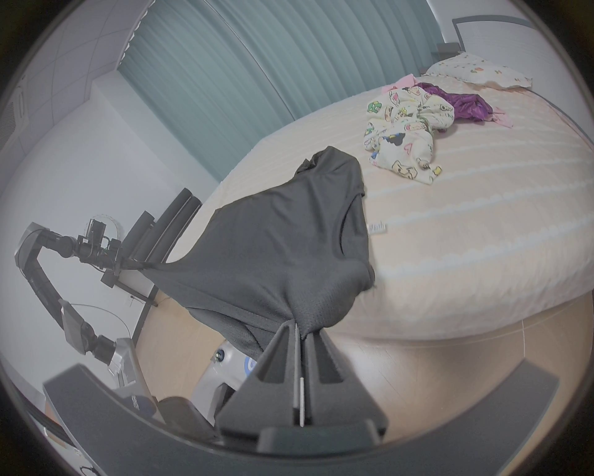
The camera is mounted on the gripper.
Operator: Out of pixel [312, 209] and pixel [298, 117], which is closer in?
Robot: Between pixel [312, 209] and pixel [298, 117], the lens is nearest to pixel [312, 209].
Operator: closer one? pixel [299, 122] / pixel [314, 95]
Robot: Comparing pixel [299, 122] with pixel [314, 95], the nearer to the camera is pixel [299, 122].
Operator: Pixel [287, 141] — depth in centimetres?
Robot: Looking through the camera, pixel [287, 141] is about 81.3 cm away.
